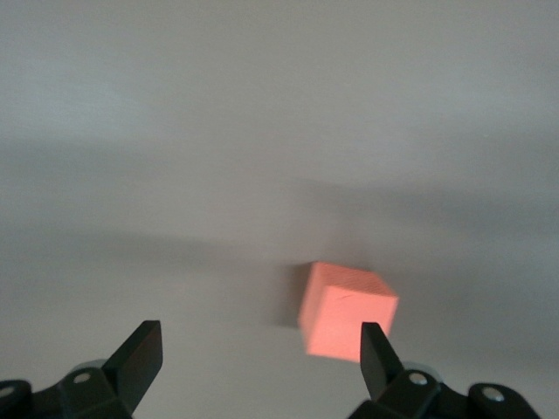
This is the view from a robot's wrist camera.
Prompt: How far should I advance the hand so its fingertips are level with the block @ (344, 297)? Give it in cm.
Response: Something like 10.2 cm.

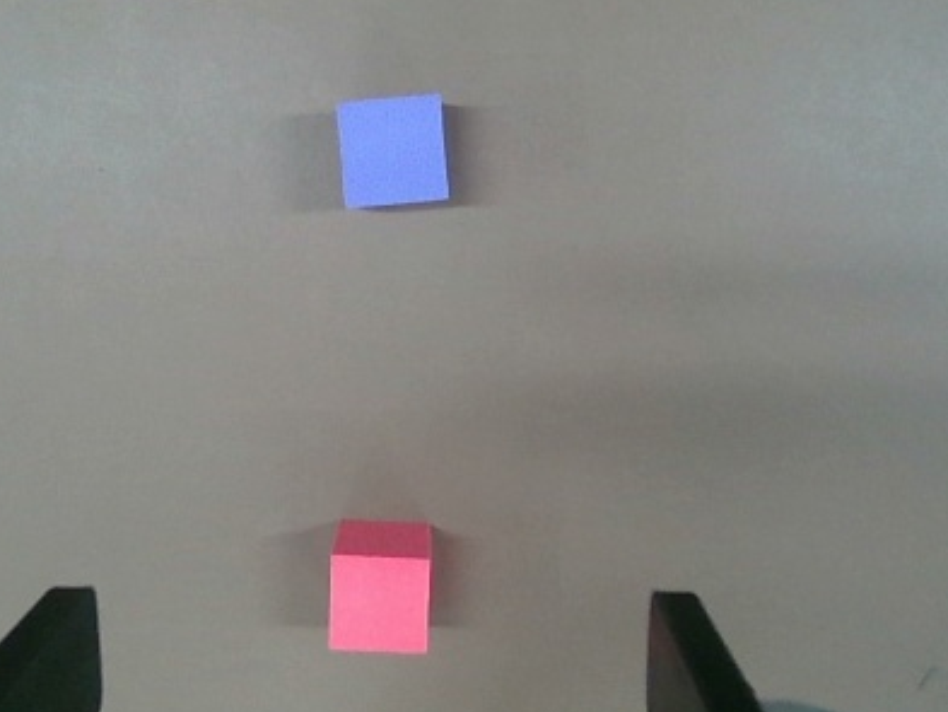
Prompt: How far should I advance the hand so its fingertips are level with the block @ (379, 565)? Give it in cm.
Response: Something like 39.2 cm.

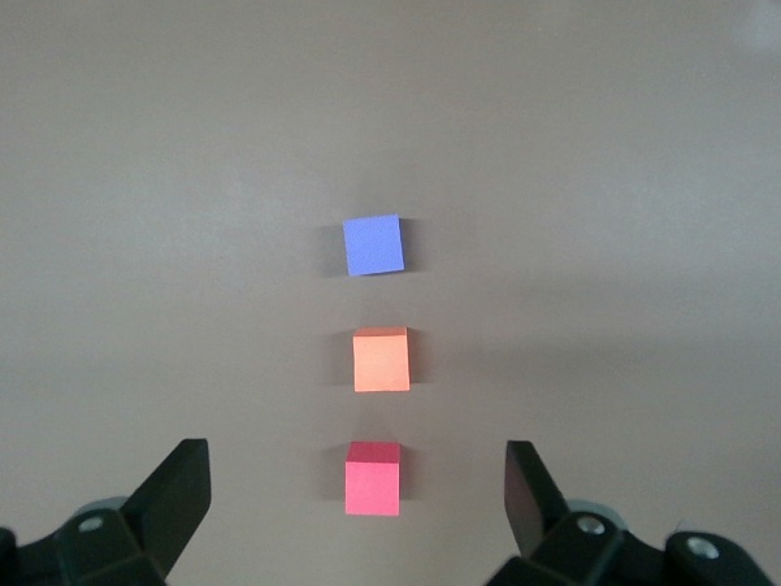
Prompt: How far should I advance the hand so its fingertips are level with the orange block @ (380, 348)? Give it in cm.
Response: Something like 38.4 cm.

